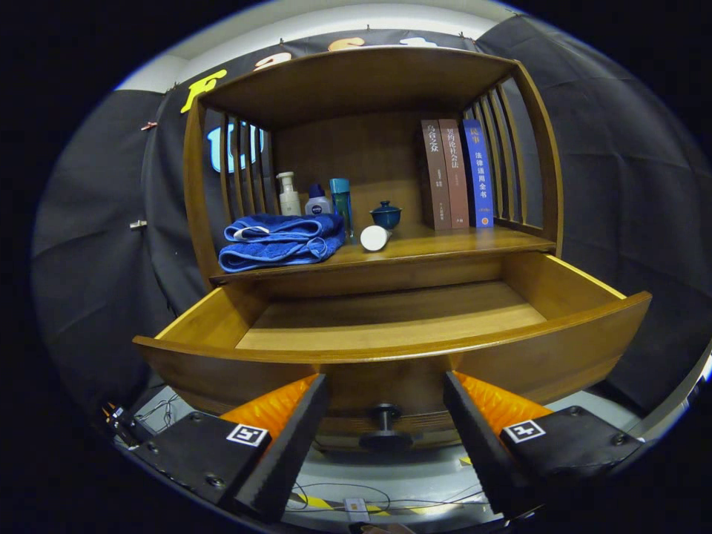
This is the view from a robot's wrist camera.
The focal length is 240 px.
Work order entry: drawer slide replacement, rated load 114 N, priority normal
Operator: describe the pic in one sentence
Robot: A fisheye view of a wooden shelf unit with an open, empty drawer, holding books, bottles, a lidded cup and blue cloth, with two gripper fingers in front.
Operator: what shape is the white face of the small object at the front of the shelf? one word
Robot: Round
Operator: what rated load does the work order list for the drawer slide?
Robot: 114 N
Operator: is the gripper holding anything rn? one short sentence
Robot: No, the gripper is open with nothing between its fingers.
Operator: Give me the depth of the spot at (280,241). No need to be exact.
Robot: 34 centimetres.
